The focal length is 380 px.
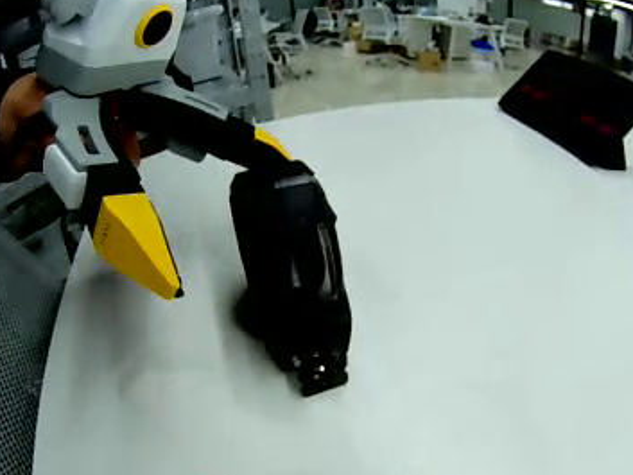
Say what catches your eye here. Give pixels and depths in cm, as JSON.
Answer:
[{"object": "case", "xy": [291, 275], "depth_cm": 17.2}]

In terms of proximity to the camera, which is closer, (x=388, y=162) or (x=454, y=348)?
(x=454, y=348)

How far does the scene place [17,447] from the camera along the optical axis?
6.23 inches

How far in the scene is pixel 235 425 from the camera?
15.9cm

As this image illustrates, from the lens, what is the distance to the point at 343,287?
17.8cm

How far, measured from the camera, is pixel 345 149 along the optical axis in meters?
0.390

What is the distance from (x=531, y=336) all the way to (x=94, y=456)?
0.800 ft

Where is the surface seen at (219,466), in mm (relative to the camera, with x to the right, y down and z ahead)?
(-44, 100, 142)

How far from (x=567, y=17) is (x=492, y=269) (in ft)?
19.699

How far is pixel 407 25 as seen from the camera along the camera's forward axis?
3620 mm

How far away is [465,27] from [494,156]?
4.206m

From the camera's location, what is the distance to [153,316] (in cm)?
22.1

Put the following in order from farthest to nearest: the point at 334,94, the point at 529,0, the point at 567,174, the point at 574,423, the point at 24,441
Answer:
the point at 529,0, the point at 334,94, the point at 567,174, the point at 24,441, the point at 574,423

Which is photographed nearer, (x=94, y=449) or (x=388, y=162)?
(x=94, y=449)

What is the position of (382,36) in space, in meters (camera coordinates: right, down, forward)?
(0.755, -2.425, 4.045)

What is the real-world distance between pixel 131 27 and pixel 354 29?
4947 mm

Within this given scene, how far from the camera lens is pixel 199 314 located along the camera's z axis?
0.716ft

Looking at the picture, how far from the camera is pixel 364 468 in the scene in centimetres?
13.7
